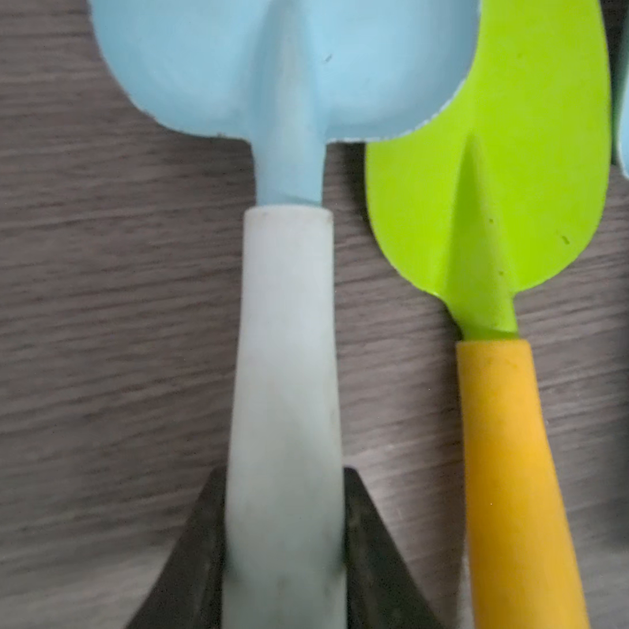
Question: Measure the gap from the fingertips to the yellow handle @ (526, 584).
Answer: around 55 mm

